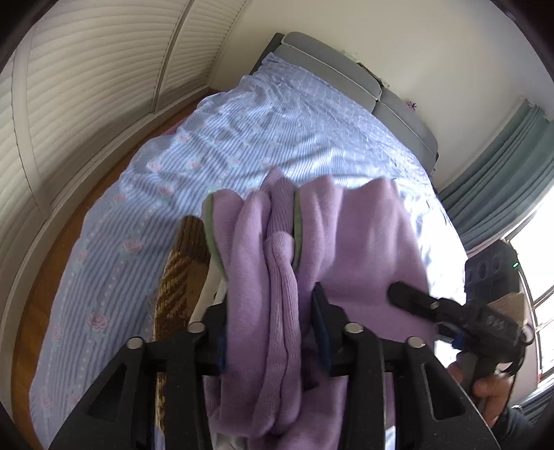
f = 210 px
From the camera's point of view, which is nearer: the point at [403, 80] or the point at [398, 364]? the point at [398, 364]
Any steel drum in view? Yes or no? no
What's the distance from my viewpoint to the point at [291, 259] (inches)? ~4.2 inches
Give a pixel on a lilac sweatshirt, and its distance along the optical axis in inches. [349, 242], 5.1 inches
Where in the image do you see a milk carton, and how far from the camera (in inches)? no milk carton in this image
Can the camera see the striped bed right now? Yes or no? yes
